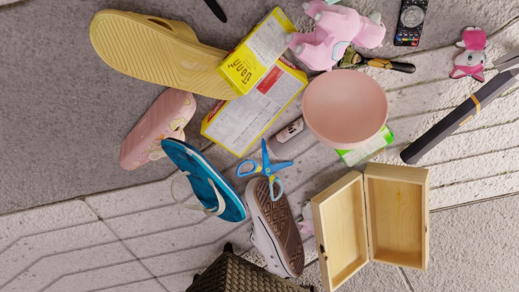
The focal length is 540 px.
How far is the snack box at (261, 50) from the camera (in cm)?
86.4
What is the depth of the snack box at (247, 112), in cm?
96.1
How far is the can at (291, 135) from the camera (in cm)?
100.6
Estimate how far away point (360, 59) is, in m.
0.943
